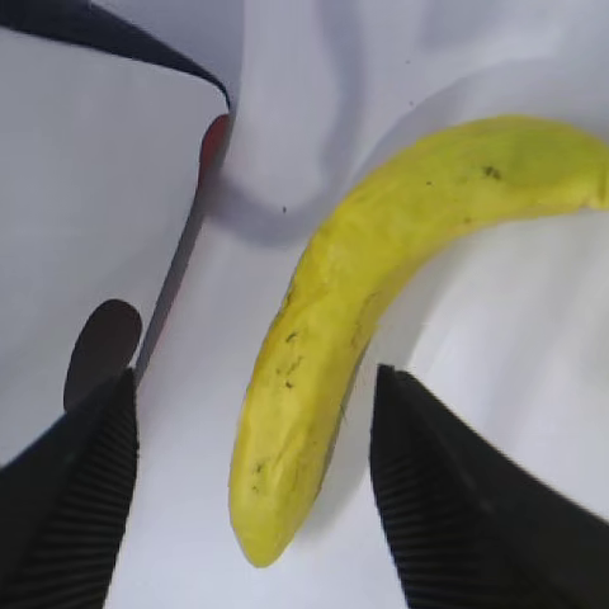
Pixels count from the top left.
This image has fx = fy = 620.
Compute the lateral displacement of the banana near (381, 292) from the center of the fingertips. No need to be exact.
Looks like 44 mm to the right.
